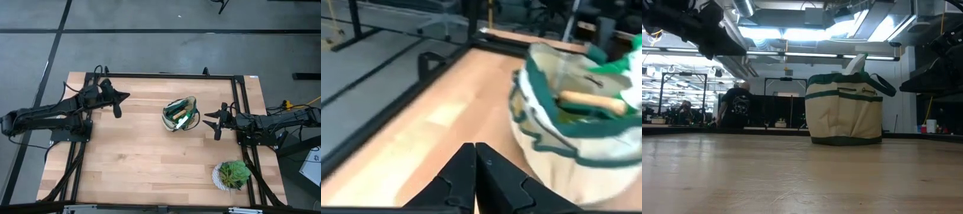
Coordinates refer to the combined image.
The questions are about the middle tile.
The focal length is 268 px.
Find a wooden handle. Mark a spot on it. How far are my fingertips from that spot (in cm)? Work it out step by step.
Where the fingertips would meet: pixel (472, 154), depth ≈ 11.0 cm
Wooden handle: pixel (592, 103), depth ≈ 30.8 cm
Forward = object depth - fingertip depth = 30.8 - 11.0 = 19.8 cm
Right of the fingertips ≈ 15.7 cm
Down from the fingertips ≈ -2.3 cm
Total distance = √(forward² + right² + down²) = √(19.8² + 15.7² + (-2.3)²) = 25.4 cm
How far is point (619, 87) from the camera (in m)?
0.318
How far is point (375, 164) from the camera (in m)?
0.395
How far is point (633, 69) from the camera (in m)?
0.297
